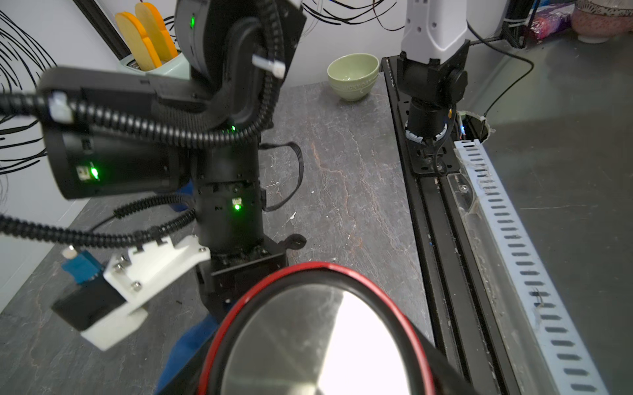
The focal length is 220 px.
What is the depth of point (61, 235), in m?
0.134
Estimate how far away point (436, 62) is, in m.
0.296
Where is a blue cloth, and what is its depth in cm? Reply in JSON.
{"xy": [203, 336], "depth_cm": 8.3}
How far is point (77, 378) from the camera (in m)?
0.300
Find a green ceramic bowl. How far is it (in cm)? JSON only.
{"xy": [352, 71], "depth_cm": 54.3}
